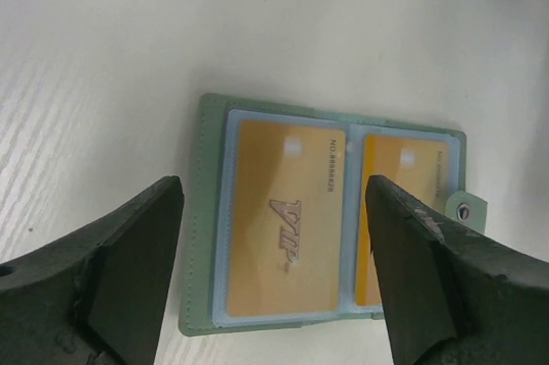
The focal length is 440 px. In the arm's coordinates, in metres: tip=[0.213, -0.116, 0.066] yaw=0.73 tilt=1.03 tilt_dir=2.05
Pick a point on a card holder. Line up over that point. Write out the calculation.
Card holder: pixel (280, 265)
Where the gripper would land: (233, 184)
Error right in the picture ≈ 0.022 m
Error up in the picture ≈ -0.037 m
Picture right, in the arm's axes = (cos(yaw), sin(yaw)) = (cos(0.73), sin(0.73)) = (0.745, 0.667)
Picture up, in the arm's axes = (-sin(yaw), cos(yaw)) = (-0.667, 0.745)
Move = error right × picture right + error up × picture up = 0.022 × (0.745, 0.667) + (-0.037) × (-0.667, 0.745) = (0.041, -0.013) m
Target = tip + move = (0.213, -0.116) + (0.041, -0.013) = (0.254, -0.129) m
Distance to move = √(0.041² + (-0.013)²) = 0.043 m
Lined up before moving (within 0.02 m)? 0.043 ≥ 0.02, so no
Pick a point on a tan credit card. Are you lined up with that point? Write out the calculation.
Tan credit card: pixel (286, 222)
Where the gripper would land: (233, 184)
Error right in the picture ≈ 0.026 m
Error up in the picture ≈ -0.018 m
Picture right, in the arm's axes = (cos(yaw), sin(yaw)) = (cos(0.73), sin(0.73)) = (0.745, 0.667)
Picture up, in the arm's axes = (-sin(yaw), cos(yaw)) = (-0.667, 0.745)
Move = error right × picture right + error up × picture up = 0.026 × (0.745, 0.667) + (-0.018) × (-0.667, 0.745) = (0.031, 0.004) m
Target = tip + move = (0.213, -0.116) + (0.031, 0.004) = (0.244, -0.112) m
Distance to move = √(0.031² + 0.004²) = 0.031 m
Lined up (within 0.02 m)? 0.031 ≥ 0.02, so no
